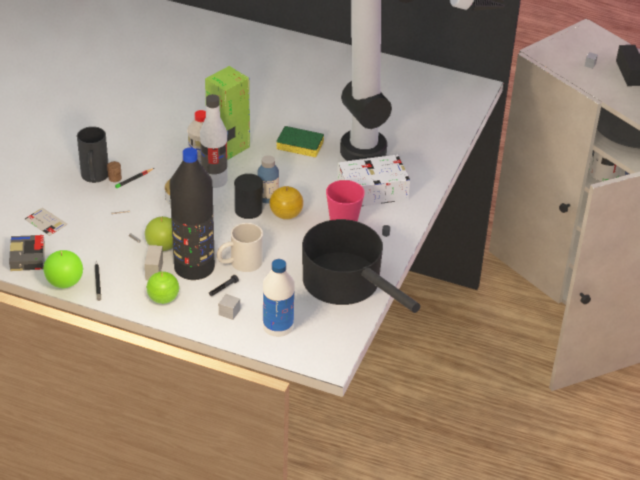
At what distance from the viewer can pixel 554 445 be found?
3584 millimetres

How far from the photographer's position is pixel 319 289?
289.4 cm

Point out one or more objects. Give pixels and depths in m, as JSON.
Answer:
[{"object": "box", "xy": [232, 106], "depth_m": 3.176}, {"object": "sponge", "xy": [300, 141], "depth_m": 3.282}]

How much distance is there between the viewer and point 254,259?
2956mm

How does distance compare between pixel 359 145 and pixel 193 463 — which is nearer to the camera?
pixel 193 463

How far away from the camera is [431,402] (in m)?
3.684

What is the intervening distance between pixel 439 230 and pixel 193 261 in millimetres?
1185

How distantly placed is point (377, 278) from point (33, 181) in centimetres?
88.2

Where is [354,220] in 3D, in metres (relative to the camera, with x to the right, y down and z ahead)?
(0.076, -0.043, 3.066)

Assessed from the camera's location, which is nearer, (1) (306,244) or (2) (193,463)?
(2) (193,463)

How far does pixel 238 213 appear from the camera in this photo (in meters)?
3.105

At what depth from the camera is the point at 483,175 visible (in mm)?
3749

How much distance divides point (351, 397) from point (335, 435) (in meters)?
0.140

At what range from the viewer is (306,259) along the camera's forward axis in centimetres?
287.9

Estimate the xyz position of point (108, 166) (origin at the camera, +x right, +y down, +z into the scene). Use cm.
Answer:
(-48.4, -16.8, 317.0)

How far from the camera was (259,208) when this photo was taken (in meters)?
3.101

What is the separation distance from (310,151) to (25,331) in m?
1.035

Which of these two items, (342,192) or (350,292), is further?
(342,192)
